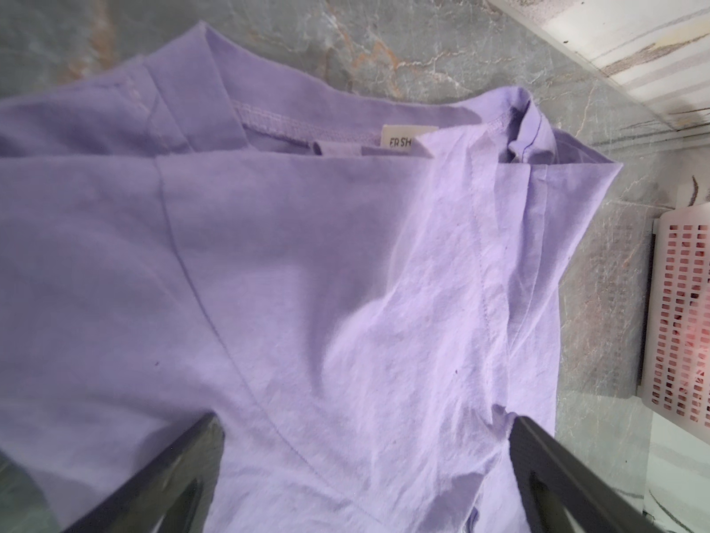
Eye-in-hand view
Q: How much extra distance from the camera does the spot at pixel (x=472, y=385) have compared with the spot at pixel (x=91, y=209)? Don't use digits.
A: nine centimetres
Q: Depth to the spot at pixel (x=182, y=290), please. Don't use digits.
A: nine centimetres
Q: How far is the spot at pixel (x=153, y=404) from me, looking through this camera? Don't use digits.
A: eight centimetres
